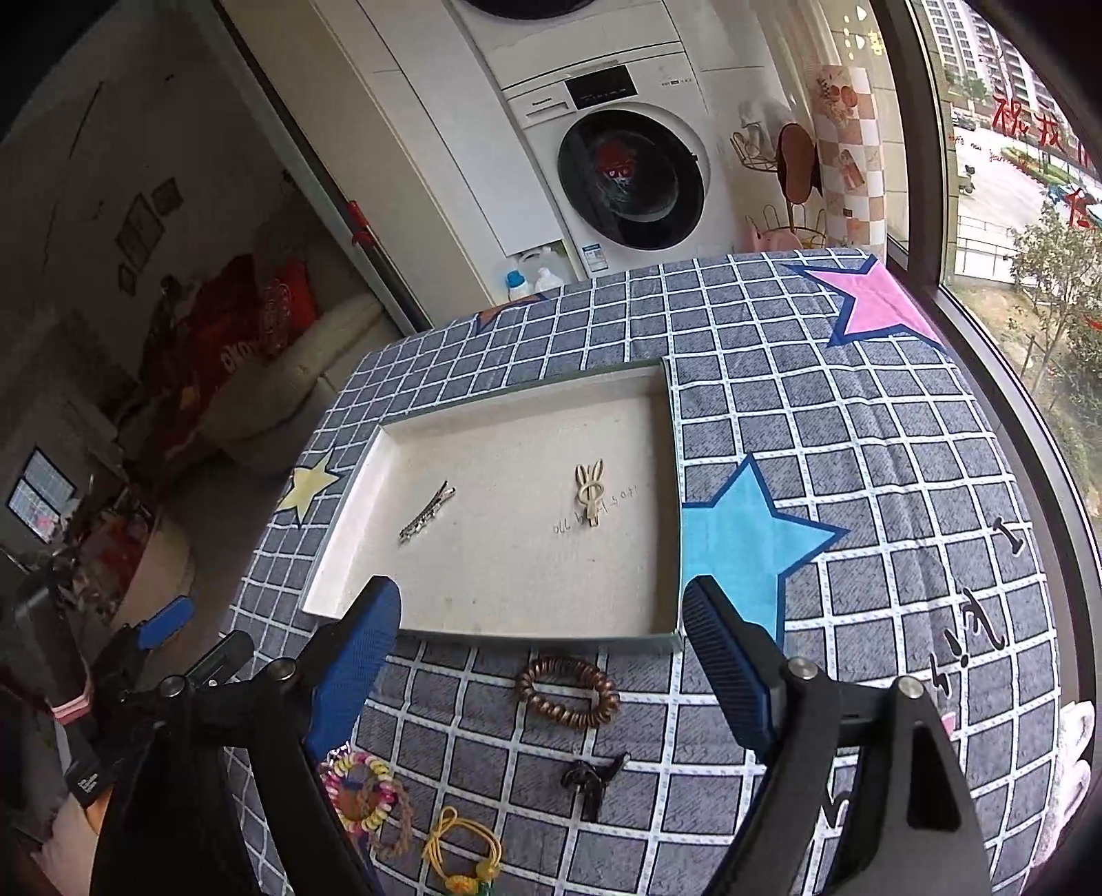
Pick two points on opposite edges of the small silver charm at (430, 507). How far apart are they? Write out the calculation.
Real size ≈ 6.5 cm
Endpoints: (400, 543), (450, 486)
Apparent size = √((450 - 400)² + (543 - 486)²) = 76 px
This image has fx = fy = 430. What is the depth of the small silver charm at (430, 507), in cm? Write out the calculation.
Depth = focal length × real size / apparent size = 430 × 6.5 / 76 = 36.8 cm
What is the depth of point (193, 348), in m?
1.69
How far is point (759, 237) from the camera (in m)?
1.07
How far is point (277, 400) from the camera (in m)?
1.17
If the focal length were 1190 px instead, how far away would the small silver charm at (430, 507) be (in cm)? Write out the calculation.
Depth = focal length × real size / apparent size = 1190 × 6.5 / 76 = 101.8 cm
